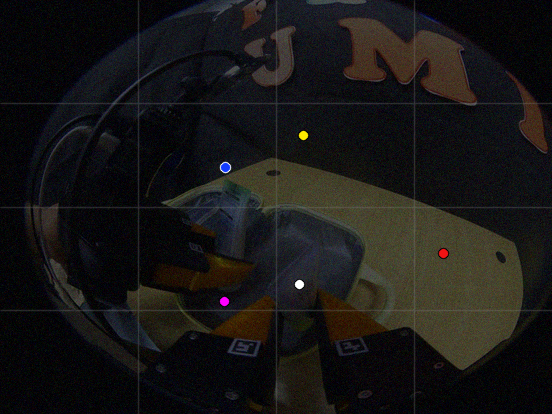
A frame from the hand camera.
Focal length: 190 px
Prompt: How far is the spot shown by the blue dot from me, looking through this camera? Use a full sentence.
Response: The depth of the spot shown by the blue dot is 35.0 inches.

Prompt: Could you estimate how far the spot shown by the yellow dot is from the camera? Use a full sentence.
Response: The distance from the camera to the spot shown by the yellow dot is 23.8 inches.

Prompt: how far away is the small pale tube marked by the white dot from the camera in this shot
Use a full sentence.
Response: The depth of the small pale tube marked by the white dot is 3.7 inches.

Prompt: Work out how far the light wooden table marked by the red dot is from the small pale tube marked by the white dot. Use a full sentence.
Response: Between the light wooden table marked by the red dot and the small pale tube marked by the white dot, the distance is 16.6 inches.

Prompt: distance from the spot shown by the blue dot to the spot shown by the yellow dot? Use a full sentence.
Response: Going straight from the spot shown by the blue dot to the spot shown by the yellow dot covers 17.9 inches.

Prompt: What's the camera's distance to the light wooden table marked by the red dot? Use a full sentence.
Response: The light wooden table marked by the red dot sits 11.1 inches from the camera.

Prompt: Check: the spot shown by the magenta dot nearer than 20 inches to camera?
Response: Yes.

